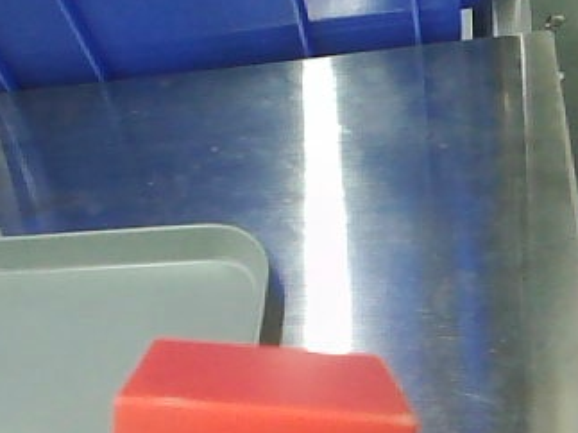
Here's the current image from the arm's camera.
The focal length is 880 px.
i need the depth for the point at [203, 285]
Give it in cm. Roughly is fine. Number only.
40
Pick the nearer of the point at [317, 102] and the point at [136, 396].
point at [136, 396]
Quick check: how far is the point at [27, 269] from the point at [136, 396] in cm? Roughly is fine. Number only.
35
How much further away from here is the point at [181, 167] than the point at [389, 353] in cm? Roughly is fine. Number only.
12
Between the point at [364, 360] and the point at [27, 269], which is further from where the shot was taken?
point at [27, 269]
